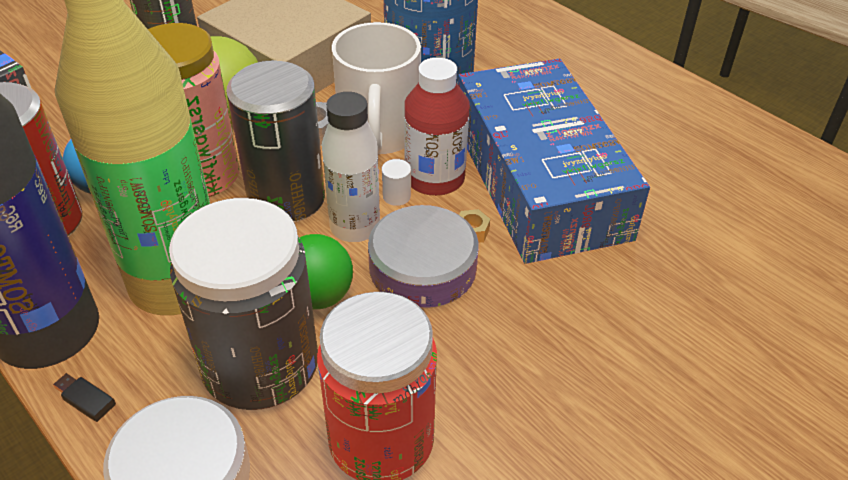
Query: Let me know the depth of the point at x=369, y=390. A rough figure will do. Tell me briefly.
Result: About 47 centimetres.
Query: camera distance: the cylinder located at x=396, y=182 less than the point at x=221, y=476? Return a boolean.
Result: false
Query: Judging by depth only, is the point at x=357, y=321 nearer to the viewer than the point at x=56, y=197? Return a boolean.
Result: true
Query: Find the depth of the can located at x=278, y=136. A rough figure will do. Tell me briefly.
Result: It's roughly 64 centimetres from the lens.
